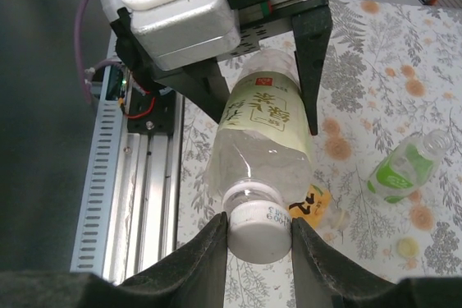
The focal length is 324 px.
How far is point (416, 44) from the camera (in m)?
0.67
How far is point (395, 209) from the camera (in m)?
0.51
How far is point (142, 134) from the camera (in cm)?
50.2
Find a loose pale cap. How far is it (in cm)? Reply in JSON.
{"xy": [405, 248], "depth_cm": 49.0}
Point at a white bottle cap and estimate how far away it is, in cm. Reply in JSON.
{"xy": [260, 227], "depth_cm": 13.7}
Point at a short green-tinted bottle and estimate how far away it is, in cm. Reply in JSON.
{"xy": [402, 168], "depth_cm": 41.9}
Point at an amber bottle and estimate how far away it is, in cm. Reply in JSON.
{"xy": [314, 205], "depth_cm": 43.2}
